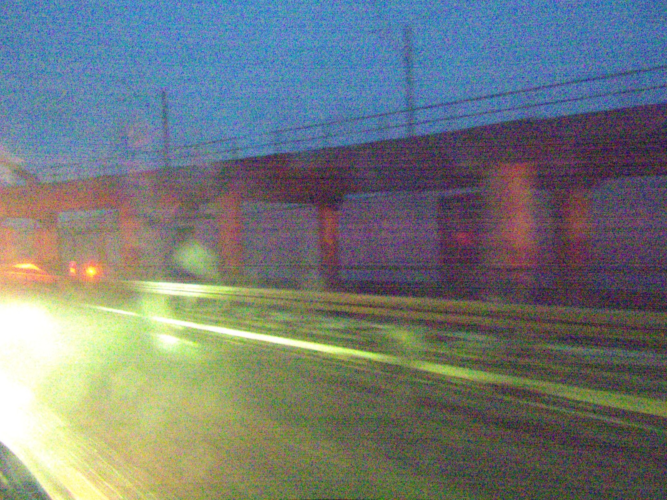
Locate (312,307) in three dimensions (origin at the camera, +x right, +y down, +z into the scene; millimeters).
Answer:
(-369, 953, 7122)

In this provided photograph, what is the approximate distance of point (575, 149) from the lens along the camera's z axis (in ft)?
42.9

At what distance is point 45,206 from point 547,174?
32.3 meters

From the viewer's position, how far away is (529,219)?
11046mm

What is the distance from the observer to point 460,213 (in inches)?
1090

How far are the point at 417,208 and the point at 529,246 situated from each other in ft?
61.8

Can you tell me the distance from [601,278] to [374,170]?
576 inches

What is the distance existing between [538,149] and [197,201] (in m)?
18.8

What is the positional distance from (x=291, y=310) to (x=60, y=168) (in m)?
24.3

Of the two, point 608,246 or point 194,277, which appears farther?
point 194,277

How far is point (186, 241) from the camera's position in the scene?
5226cm

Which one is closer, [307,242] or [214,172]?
[214,172]

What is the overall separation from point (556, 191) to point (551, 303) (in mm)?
13870

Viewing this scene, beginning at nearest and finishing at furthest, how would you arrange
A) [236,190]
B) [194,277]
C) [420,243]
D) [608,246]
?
[236,190]
[608,246]
[420,243]
[194,277]

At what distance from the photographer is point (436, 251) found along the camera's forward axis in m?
28.9

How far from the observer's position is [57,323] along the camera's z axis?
9796 millimetres

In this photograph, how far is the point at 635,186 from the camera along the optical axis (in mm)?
21175

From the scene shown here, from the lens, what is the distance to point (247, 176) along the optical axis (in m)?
18.8

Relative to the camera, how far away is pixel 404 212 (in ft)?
100

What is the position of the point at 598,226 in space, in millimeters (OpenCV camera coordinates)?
(14186, -1237, 22314)

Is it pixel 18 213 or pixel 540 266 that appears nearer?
pixel 540 266

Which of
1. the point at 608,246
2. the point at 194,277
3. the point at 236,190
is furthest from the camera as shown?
the point at 194,277

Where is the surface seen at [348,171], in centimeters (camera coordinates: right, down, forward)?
(62, -317, 1730)
